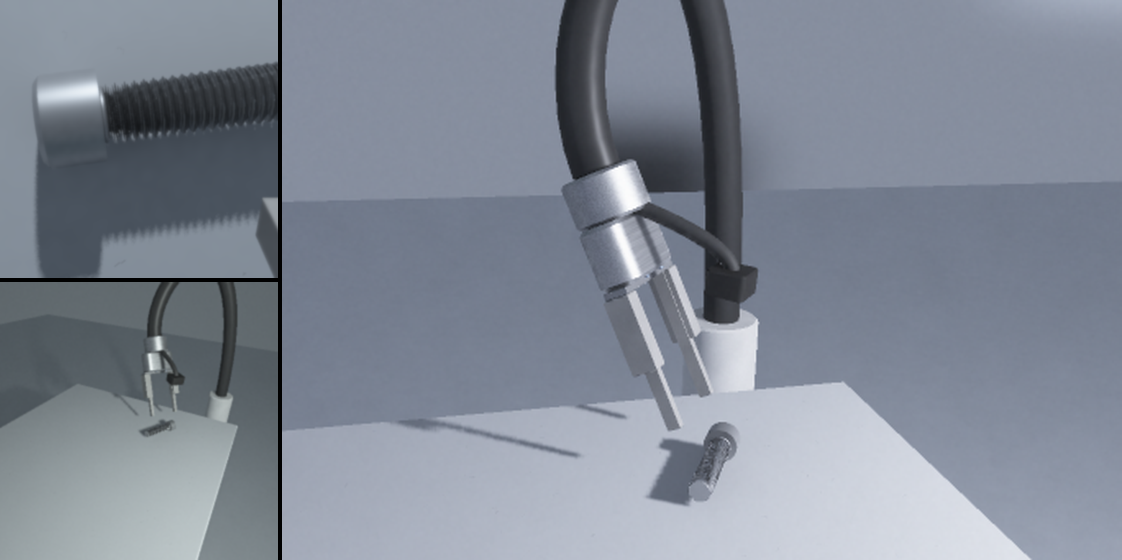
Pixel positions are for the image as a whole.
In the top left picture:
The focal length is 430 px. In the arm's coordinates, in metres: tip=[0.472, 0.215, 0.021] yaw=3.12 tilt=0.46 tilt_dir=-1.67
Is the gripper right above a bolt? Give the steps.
Bolt: pixel (184, 103)
Spot straight below the gripper: (108, 188)
Gap right in the image: about 0.024 m
Gap up in the image: about 0.031 m
Image right, in the arm's axes = (cos(yaw), sin(yaw)) = (cos(3.12), sin(3.12)) = (-1.000, 0.022)
Image up, in the arm's axes = (-sin(yaw), cos(yaw)) = (-0.022, -1.000)
Move = gap right * image right + gap up * image up = 0.024 * (-1.000, 0.022) + 0.031 * (-0.022, -1.000) = (-0.025, -0.030) m
Goal = tip + move = (0.472, 0.215) + (-0.025, -0.030) = (0.447, 0.185) m
Length of the move = sqrt((-0.025)^2 + (-0.030)^2) = 0.039 m
Lined up (within 0.02 m)? 0.039 >= 0.02, so no
